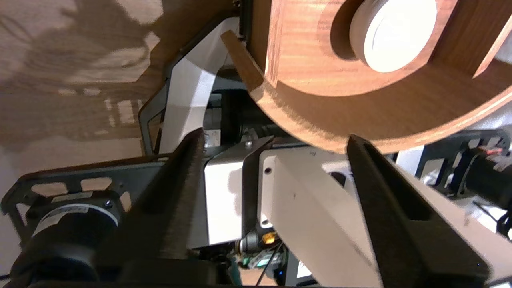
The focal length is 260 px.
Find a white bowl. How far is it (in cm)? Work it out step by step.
Location: (393, 23)
Edge pixels: (349, 36), (430, 36)
Size in pixels = 430 - 349 = 81 px
Physical size: about 8.1 cm
Depth = focal length * physical size / size in pixels = 260 * 8.1 / 81 = 26.0 cm
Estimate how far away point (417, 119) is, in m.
0.307
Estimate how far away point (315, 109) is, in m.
0.303
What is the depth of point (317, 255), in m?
0.303
